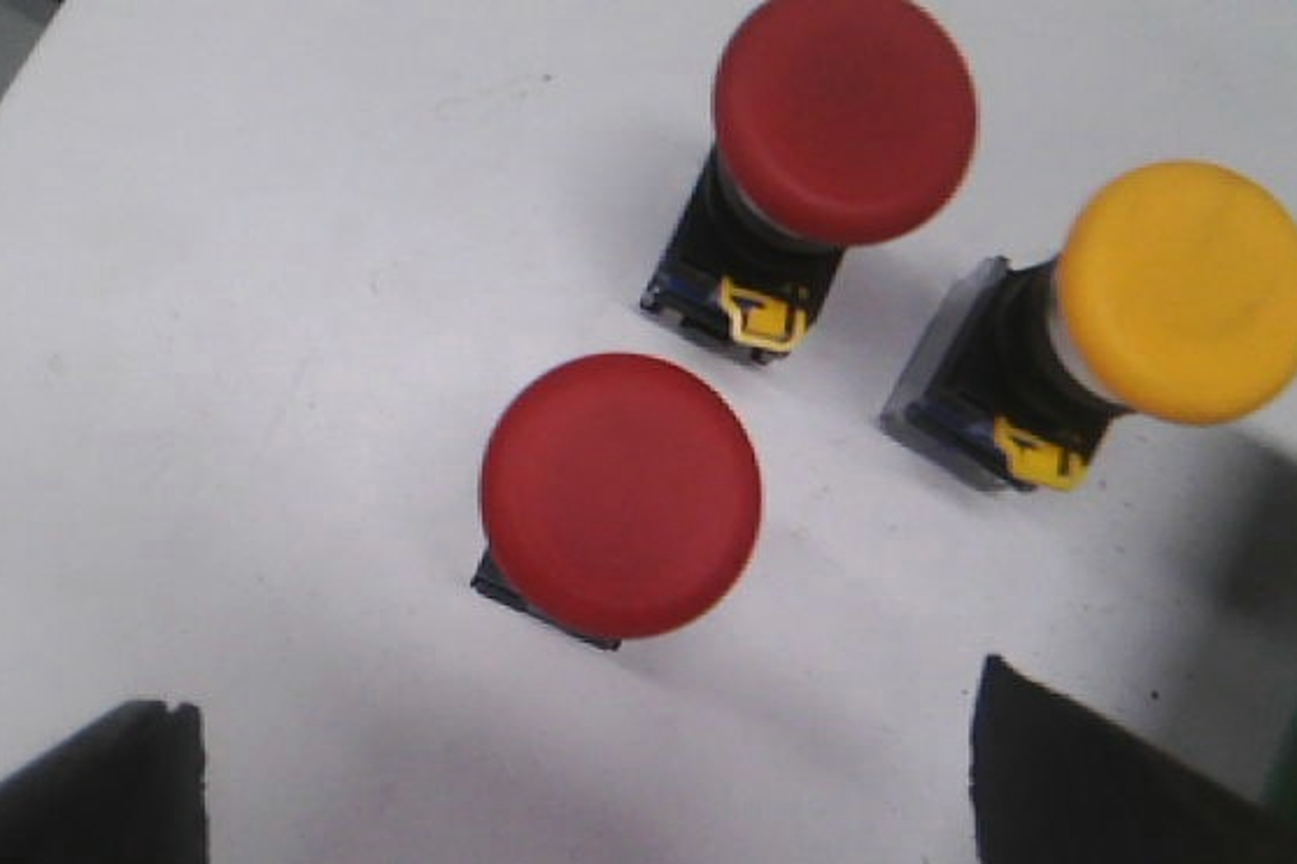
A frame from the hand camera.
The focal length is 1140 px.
Q: To pick up the red button at (618, 471), how wide is it across? Reply in plain English.
A: Roughly 38 mm.
Q: what depth is the red button at (618, 471) at
Reply in plain English.
A: Around 152 mm.
